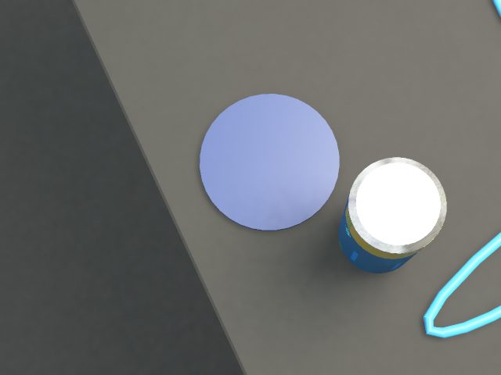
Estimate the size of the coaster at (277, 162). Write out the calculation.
Actual span ≈ 9.7 cm
Endpoints: (200, 162), (339, 162)
Apparent span = 339 - 200 = 139 px
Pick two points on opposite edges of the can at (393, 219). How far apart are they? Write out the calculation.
Actual span ≈ 5.1 cm
Endpoints: (354, 180), (422, 248)
Apparent span = sqrt((422 - 354)^2 + (248 - 180)^2) = 96 px
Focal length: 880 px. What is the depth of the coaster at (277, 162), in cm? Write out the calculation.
Distance = focal length * actual span / apparent span = 880 * 9.7 / 139 = 61.4 cm
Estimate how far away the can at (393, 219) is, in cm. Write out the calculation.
Distance = focal length * actual span / apparent span = 880 * 5.1 / 96 = 46.8 cm
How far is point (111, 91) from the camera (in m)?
1.306
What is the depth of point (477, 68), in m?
0.623
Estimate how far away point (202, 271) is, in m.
0.607
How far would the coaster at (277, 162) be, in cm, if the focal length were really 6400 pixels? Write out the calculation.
Distance = focal length * actual span / apparent span = 6400 * 9.7 / 139 = 446.6 cm
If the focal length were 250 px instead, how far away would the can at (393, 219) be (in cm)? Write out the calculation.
Distance = focal length * actual span / apparent span = 250 * 5.1 / 96 = 13.3 cm
